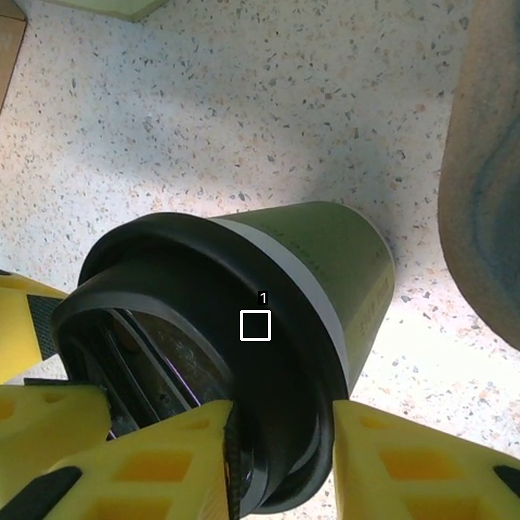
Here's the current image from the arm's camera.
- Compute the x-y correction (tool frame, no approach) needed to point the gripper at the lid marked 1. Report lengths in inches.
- 0.2 inches left, 0.8 inches up
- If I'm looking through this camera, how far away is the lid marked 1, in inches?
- 3.5 inches
